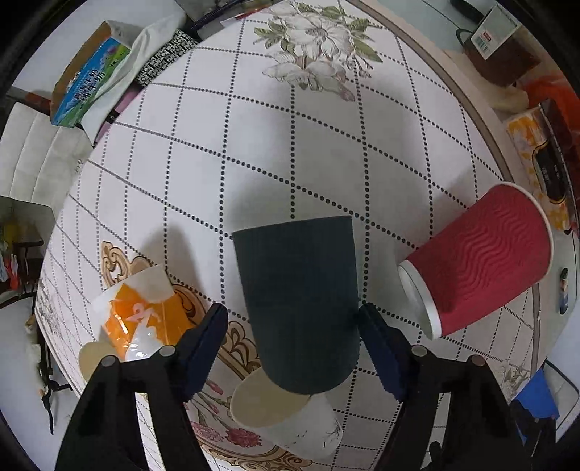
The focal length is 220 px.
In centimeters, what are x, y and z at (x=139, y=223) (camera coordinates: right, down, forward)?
(-15.7, -2.4, 18.6)

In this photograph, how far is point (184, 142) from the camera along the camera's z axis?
176mm

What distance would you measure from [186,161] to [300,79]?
0.430 feet

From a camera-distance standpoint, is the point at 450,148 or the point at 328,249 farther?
the point at 450,148

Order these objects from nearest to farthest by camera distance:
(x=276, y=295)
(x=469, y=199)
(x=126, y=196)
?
1. (x=276, y=295)
2. (x=469, y=199)
3. (x=126, y=196)

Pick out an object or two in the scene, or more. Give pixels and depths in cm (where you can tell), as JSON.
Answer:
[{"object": "orange-and-white cup", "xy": [141, 318]}, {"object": "red wavy cup", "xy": [477, 276], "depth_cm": 10.4}, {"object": "dark green ribbed cup", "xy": [301, 307], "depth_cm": 9.8}]

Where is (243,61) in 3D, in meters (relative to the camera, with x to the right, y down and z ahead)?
(-0.051, -0.190, 0.164)

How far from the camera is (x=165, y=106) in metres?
0.174

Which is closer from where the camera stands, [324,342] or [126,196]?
[324,342]

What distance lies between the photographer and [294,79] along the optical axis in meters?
0.163

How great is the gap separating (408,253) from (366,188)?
0.064 metres

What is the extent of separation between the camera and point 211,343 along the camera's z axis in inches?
3.38

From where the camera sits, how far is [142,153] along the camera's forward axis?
180mm

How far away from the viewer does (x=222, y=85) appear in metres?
0.168

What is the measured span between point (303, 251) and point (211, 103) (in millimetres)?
180

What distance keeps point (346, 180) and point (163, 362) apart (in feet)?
0.552

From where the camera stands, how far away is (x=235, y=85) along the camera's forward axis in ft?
0.550

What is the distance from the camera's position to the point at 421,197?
0.529 ft
